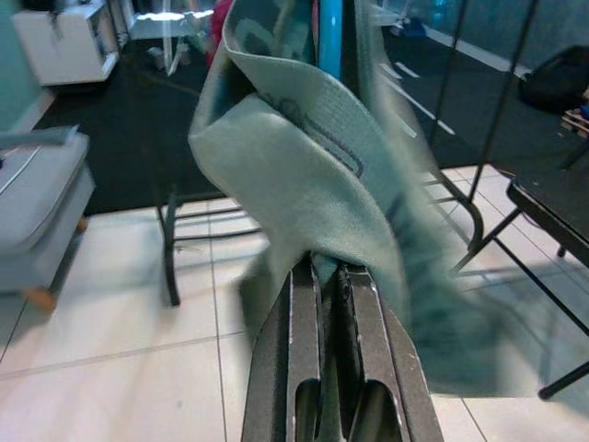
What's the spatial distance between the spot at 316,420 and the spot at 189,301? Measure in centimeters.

105.4

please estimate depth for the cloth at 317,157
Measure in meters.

0.098

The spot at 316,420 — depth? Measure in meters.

0.065

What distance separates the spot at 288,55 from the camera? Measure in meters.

0.121

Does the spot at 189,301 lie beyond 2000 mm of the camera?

No

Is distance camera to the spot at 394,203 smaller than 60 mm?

No

